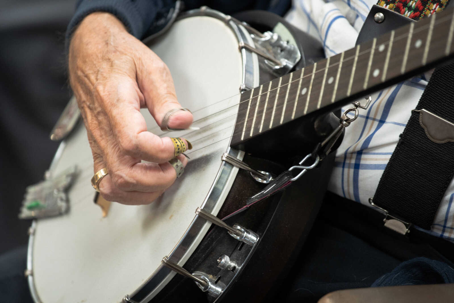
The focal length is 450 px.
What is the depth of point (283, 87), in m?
0.392
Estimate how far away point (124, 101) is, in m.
0.463
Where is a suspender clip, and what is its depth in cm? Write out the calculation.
Position in the image: (393, 220)
Opposite edges: (369, 201), (407, 232)
Size in pixels = √((407 − 369)² + (232 − 201)²) = 49 px
Actual size ≈ 5.1 cm
Distance from the camera = focal length × actual size ÷ size in pixels = 450 × 5.1 ÷ 49 = 46.8 cm
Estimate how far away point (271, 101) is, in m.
0.403
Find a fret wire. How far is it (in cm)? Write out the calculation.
Position in the image: (369, 63)
Opposite edges: (364, 89), (375, 37)
Size in pixels = √((375 − 364)² + (89 − 37)²) = 53 px
Actual size ≈ 3.8 cm
Distance from the camera = focal length × actual size ÷ size in pixels = 450 × 3.8 ÷ 53 = 32.3 cm
